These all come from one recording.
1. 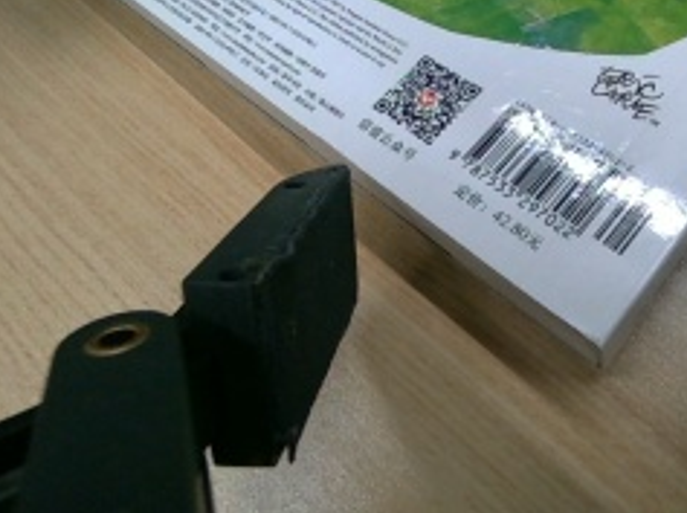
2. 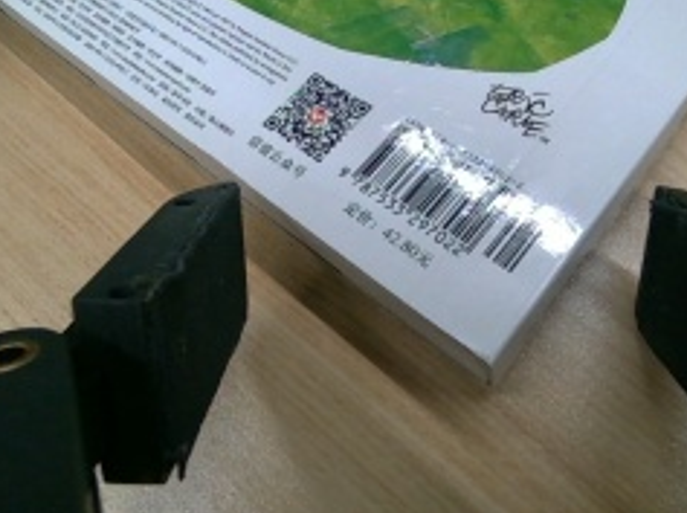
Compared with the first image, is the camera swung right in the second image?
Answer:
yes
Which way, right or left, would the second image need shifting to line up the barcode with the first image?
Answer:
right
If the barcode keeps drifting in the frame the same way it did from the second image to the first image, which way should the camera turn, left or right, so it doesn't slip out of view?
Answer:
right
